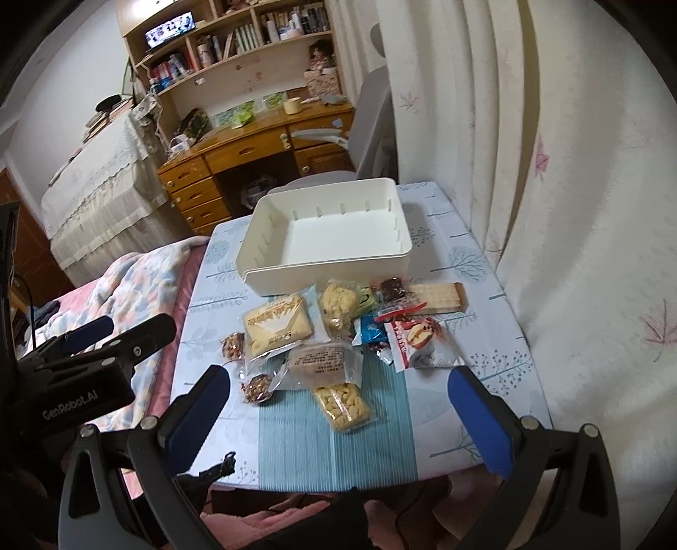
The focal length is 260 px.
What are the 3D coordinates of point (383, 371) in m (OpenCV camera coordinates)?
(0.067, 0.121, 0.377)

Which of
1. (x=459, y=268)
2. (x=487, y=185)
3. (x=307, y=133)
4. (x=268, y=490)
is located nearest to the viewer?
(x=268, y=490)

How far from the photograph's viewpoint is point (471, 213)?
48.5 cm

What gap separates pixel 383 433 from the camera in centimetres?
32.1

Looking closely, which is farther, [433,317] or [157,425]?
[433,317]

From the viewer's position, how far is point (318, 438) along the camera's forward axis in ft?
1.082

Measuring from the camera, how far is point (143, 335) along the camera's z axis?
0.351 feet

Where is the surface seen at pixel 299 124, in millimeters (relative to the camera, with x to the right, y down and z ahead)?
(-200, -835, 1094)

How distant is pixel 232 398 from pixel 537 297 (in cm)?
51.8

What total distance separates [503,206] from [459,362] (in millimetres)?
259

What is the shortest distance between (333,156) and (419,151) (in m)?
0.793

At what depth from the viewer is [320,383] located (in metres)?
0.329

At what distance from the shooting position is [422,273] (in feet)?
1.549

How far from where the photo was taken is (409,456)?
0.294 metres

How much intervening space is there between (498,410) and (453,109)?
1.848ft

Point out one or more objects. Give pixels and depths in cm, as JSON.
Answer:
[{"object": "pale bread pack", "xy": [324, 362], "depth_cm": 32.6}, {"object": "small table", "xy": [433, 409], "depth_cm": 32.8}, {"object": "red-and-white pack", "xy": [417, 339], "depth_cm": 33.6}, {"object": "empty white bin", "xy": [326, 271], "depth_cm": 42.7}, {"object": "yellow biscuit pack", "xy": [343, 402], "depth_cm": 33.1}, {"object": "large yellow cracker pack", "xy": [277, 326], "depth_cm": 39.0}]

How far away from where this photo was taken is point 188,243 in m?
0.823

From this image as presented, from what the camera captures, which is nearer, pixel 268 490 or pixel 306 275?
pixel 268 490
